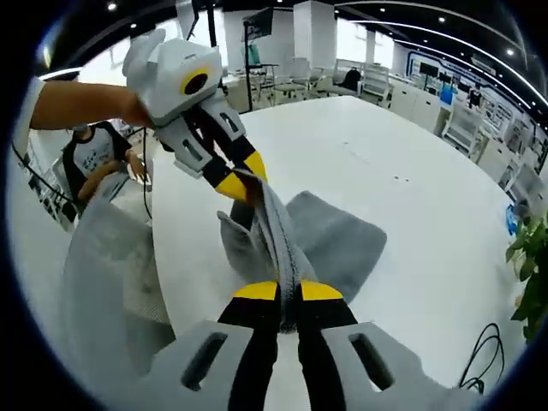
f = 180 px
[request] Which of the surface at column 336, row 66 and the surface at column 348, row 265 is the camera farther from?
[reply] surface at column 336, row 66
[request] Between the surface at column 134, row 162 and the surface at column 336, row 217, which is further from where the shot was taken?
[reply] surface at column 134, row 162
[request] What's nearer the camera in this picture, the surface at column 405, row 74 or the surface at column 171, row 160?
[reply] surface at column 171, row 160
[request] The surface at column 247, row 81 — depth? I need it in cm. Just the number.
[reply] 168.7
